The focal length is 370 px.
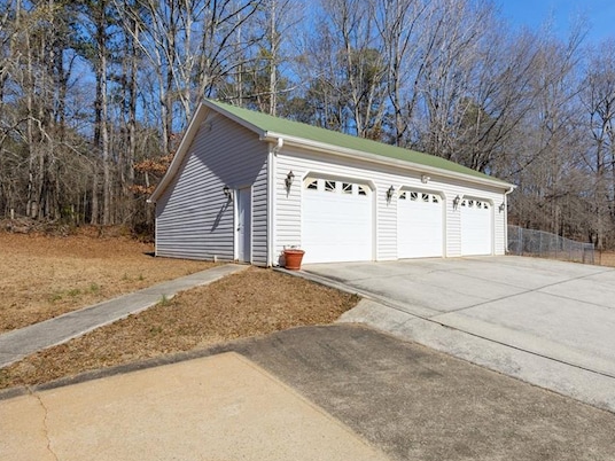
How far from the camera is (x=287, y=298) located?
627cm

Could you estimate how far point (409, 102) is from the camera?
22949 mm

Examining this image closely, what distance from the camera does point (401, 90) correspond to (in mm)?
22864

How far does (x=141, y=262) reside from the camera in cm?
1235

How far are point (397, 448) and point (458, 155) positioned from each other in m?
23.6

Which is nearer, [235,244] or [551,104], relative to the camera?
[235,244]

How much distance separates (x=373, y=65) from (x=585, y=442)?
24417 millimetres

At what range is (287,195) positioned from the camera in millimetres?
8897

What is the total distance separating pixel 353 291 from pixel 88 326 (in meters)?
3.88

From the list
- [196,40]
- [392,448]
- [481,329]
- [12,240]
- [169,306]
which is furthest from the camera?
[196,40]

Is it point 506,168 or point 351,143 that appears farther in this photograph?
point 506,168

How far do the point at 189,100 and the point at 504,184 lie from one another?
1505 cm

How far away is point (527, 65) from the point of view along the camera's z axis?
20.6m

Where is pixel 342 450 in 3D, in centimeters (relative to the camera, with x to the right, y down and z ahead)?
(22, 137, 233)

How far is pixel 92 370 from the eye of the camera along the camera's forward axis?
3733 mm

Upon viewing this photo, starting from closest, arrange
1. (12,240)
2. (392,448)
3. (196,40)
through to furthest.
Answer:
(392,448)
(12,240)
(196,40)

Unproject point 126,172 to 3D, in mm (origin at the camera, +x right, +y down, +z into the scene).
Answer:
(-11279, -3643, 24076)

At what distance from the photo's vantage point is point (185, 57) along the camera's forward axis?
1838 cm

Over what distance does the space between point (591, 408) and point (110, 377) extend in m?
4.15

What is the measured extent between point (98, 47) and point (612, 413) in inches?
1027

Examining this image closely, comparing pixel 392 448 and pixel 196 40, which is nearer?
pixel 392 448

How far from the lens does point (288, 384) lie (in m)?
3.33

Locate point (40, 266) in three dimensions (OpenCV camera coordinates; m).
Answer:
(-6.95, 0.94, 10.21)
